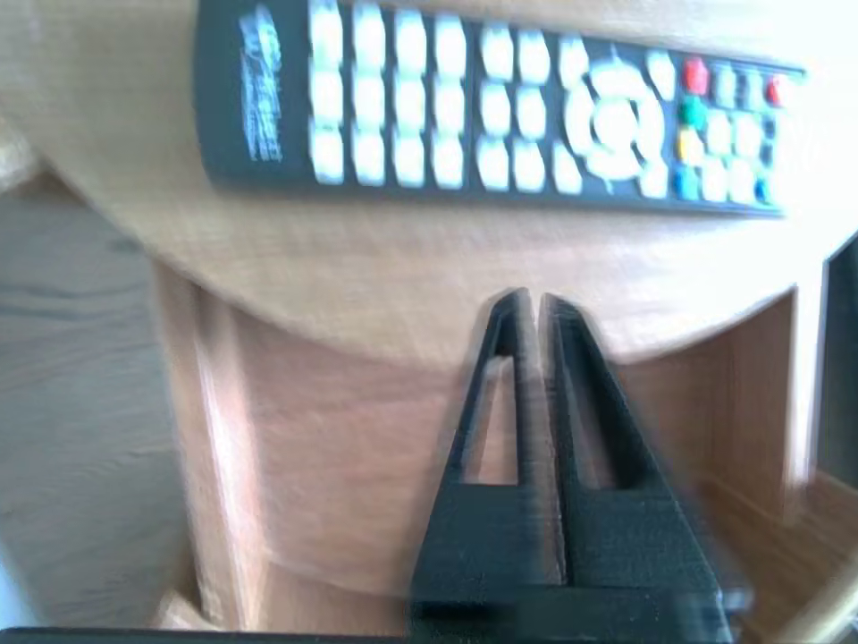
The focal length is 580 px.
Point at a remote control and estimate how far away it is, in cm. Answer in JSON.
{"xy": [385, 101], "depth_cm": 15.7}
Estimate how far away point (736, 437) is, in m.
0.322
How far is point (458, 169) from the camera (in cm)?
16.7
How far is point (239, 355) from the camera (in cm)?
27.0
